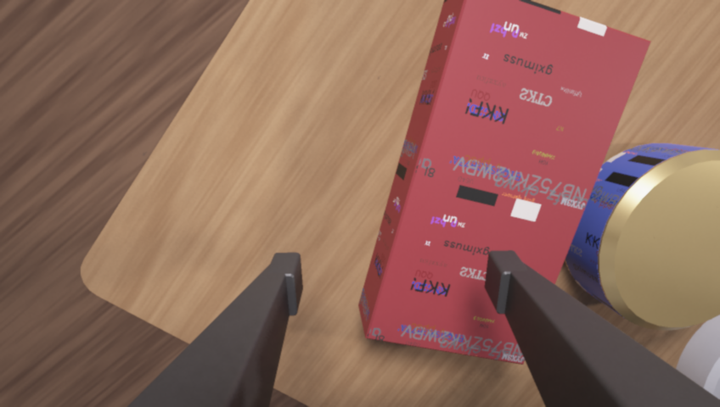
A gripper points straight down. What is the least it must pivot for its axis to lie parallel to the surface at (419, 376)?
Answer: ~90 degrees
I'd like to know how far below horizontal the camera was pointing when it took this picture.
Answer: ~74 degrees
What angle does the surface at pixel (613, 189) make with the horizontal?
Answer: ~90 degrees
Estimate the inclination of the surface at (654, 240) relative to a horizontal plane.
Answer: ~0 degrees
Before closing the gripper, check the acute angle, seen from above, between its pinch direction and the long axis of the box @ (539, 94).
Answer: ~75 degrees
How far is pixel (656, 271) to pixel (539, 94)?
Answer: ~0.096 metres
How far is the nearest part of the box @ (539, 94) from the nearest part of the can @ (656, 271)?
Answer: ~0.012 metres
